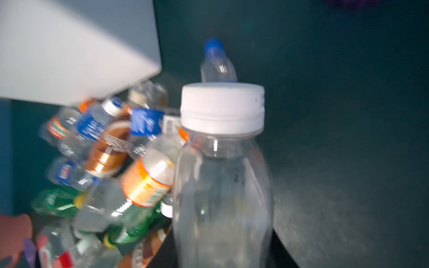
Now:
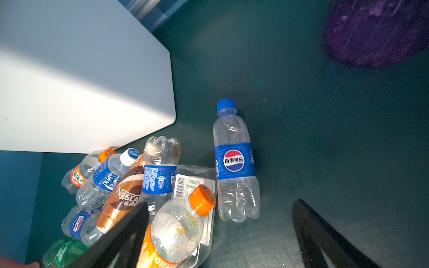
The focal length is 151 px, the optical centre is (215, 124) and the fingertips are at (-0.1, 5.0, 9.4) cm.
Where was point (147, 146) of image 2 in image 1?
[132, 94]
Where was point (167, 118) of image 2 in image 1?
[151, 64]
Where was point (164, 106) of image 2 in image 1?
[148, 50]
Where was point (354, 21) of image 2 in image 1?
out of view
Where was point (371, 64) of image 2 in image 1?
[354, 4]
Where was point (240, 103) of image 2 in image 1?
[229, 47]
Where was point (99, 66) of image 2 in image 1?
out of view
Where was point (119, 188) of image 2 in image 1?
[107, 135]
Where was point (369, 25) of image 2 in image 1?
out of view
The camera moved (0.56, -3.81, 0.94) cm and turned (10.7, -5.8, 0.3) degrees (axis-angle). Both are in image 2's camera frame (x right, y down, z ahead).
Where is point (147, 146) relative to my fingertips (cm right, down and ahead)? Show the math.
Match in image 1: (132, 94)
Lens distortion: small, but non-square pixels can throw off triangulation
Depth by eye: about 26.3 cm
Right of the camera: about -11.8 cm
Down from the camera: about 3.6 cm
From the fingertips = (right, down, depth) - fingertips = (-11.8, 3.6, 26.3) - (-0.1, 5.0, 9.4) = (-11.7, -1.4, 16.9) cm
If I closed now, would that point be between the fingertips? no
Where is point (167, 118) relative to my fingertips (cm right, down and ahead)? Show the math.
Match in image 1: (151, 64)
Lens distortion: small, but non-square pixels can throw off triangulation
Depth by eye: about 30.3 cm
Right of the camera = (x - centre x) * depth / focal length = (167 - 215) * 30.3 / 151 = -9.6 cm
Down from the camera = (y - centre y) * depth / focal length = (118 - 124) * 30.3 / 151 = -1.2 cm
From the fingertips = (right, down, depth) - fingertips = (-9.6, -1.2, 30.3) - (-0.1, 5.0, 9.4) = (-9.5, -6.2, 20.9) cm
If I closed now, would that point be between the fingertips? no
